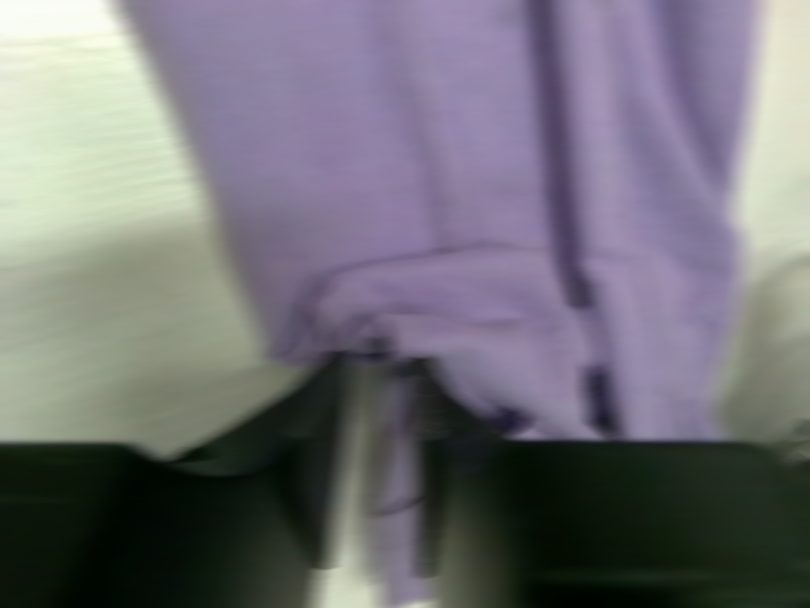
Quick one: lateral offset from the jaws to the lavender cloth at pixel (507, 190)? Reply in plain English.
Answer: I need to move sideways to line up with the lavender cloth at pixel (507, 190), and the move is 4.4cm to the right.
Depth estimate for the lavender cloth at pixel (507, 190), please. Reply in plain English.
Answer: The lavender cloth at pixel (507, 190) lies at roughly 17.3cm from the camera.
